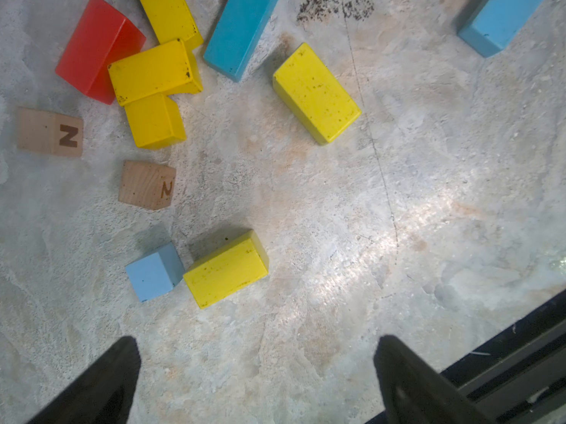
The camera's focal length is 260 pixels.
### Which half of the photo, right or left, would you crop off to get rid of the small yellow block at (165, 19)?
left

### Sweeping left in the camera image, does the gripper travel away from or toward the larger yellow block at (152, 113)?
toward

